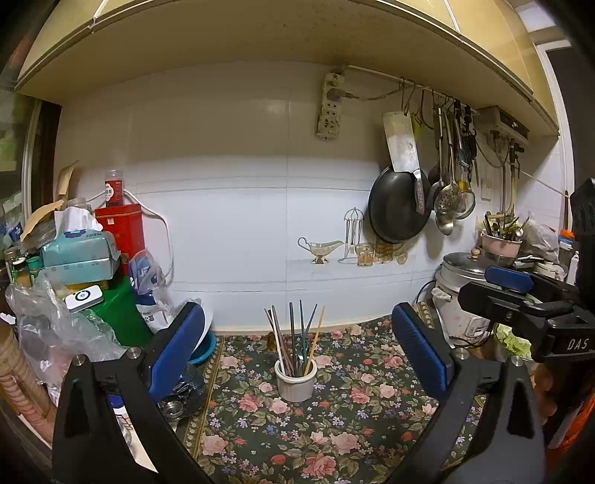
Measured from the camera, the spot at (x=376, y=260) is 0.69 metres away.
From the lens, the spot at (x=221, y=411) is about 0.39 metres away.
The distance from the camera to the spot at (x=364, y=82) is 0.55 metres.
The spot at (x=364, y=82) and the spot at (x=376, y=260) sit about 0.56 metres from each other.
